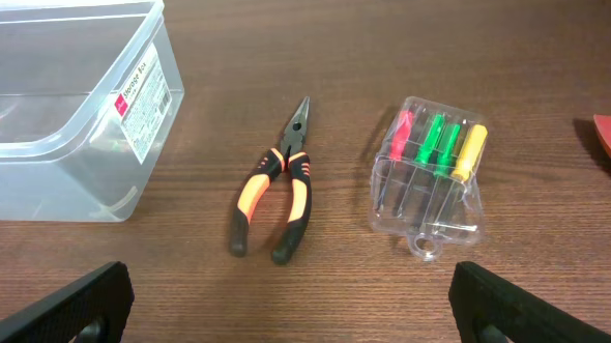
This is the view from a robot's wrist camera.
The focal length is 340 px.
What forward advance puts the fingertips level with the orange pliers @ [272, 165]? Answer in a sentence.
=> Counting only the direction the gripper points, the orange pliers @ [272, 165] is ahead of the jaw tips by 6.6 inches.
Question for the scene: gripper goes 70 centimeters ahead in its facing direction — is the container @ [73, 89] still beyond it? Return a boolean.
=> false
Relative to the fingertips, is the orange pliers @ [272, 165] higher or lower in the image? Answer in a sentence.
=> In the image, the orange pliers @ [272, 165] appears higher than the fingertips.
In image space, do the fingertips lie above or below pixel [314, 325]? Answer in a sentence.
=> In the image, the fingertips are above pixel [314, 325].
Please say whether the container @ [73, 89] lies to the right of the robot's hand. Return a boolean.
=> false
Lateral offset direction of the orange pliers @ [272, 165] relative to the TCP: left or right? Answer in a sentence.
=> Relative to the gripper, the orange pliers @ [272, 165] is on the left.
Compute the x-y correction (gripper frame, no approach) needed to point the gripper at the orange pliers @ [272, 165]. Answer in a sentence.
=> In gripper coordinates, pointing the fingers straight at the orange pliers @ [272, 165] calls for a shift of 0.5 inches to the left and 1.9 inches down.
